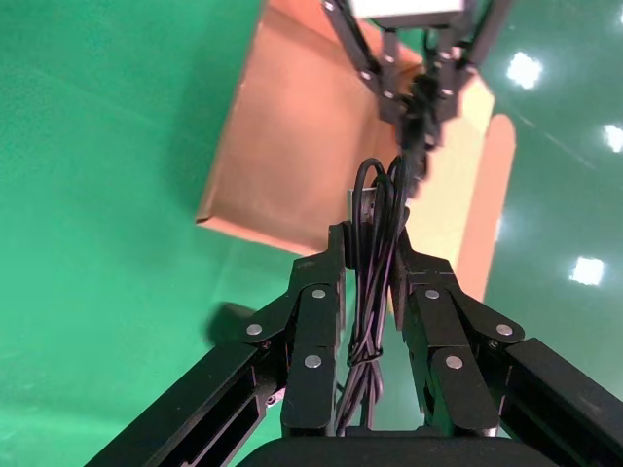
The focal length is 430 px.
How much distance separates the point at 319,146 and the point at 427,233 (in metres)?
0.176

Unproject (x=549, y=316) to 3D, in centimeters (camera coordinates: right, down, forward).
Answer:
(37.0, 13.0, 63.1)

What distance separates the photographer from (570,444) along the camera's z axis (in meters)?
0.077

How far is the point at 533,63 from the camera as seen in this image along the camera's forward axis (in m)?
0.619

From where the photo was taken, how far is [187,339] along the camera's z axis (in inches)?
15.68

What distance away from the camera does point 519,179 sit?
0.601m

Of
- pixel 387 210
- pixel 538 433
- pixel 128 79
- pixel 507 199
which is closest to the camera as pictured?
pixel 538 433

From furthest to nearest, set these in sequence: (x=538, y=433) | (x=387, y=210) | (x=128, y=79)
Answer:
(x=128, y=79)
(x=387, y=210)
(x=538, y=433)

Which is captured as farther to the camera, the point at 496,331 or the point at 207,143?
the point at 207,143

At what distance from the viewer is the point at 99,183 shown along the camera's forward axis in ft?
1.210

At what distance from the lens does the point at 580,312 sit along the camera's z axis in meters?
0.667

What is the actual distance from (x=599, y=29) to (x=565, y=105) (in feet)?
0.575

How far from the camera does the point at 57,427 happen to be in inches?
13.99

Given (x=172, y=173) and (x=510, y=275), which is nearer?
(x=172, y=173)

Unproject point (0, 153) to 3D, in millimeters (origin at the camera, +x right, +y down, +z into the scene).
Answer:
(-236, -61, 341)

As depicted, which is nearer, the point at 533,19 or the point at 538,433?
the point at 538,433

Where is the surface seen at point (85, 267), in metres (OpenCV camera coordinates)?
(-0.186, 0.028, 0.364)

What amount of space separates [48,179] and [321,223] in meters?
0.243

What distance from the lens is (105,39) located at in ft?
1.220

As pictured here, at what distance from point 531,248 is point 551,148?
16.4 cm

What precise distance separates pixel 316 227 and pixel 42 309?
0.817 ft

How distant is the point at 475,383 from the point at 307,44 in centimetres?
43.0

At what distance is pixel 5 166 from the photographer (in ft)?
1.121
